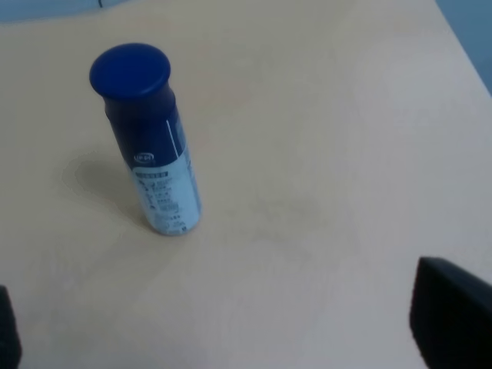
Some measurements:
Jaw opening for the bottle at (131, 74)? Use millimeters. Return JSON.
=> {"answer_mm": 44}
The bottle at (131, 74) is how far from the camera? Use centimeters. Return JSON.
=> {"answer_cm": 28.0}
